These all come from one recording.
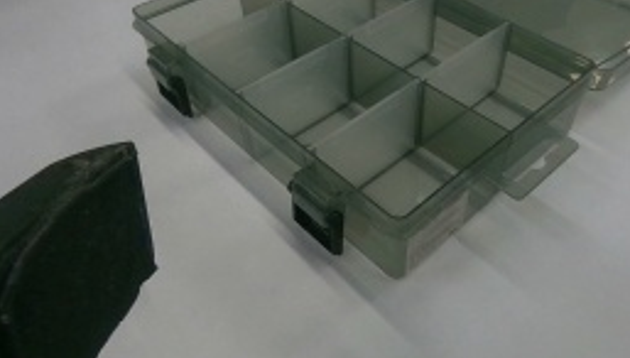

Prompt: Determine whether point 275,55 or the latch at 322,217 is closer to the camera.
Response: The latch at 322,217.

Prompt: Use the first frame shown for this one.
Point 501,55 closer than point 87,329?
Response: Nope.

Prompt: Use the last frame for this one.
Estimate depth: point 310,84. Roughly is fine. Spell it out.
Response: Twenty-five centimetres.

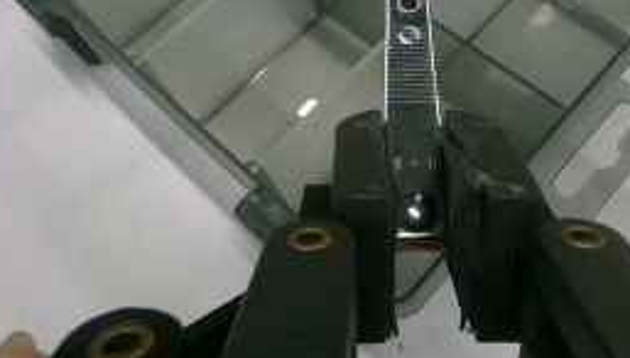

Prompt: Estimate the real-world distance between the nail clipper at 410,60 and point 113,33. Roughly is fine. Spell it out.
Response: Thirteen centimetres.

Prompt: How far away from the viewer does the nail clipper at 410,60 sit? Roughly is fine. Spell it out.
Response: Eleven centimetres.

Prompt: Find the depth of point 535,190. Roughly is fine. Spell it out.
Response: Seven centimetres.

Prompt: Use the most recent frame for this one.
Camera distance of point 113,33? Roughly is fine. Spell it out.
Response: Twenty centimetres.

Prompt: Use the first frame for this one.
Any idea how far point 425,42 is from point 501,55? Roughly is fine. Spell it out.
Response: Five centimetres.

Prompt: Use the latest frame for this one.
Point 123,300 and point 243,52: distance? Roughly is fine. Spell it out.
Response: Nine centimetres.

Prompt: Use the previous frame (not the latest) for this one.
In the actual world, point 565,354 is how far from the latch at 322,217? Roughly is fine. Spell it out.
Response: Ten centimetres.

